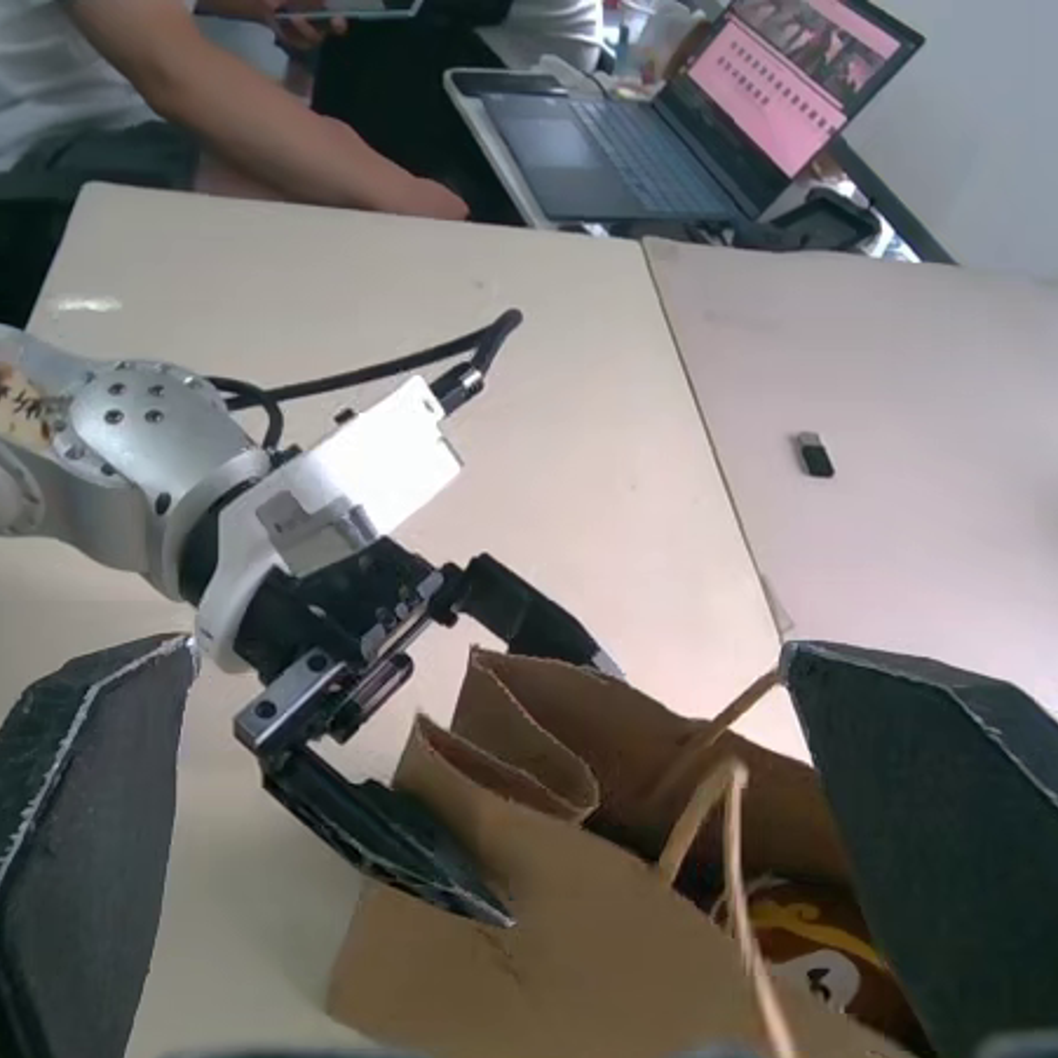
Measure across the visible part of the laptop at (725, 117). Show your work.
Real size ≈ 38.5 cm
Edge pixels: (530, 191), (921, 43)
Size in pixels = sqrt((921 - 530)^2 + (191 - 43)^2) = 418 px
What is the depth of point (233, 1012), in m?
0.29
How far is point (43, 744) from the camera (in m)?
0.07
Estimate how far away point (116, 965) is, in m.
0.08
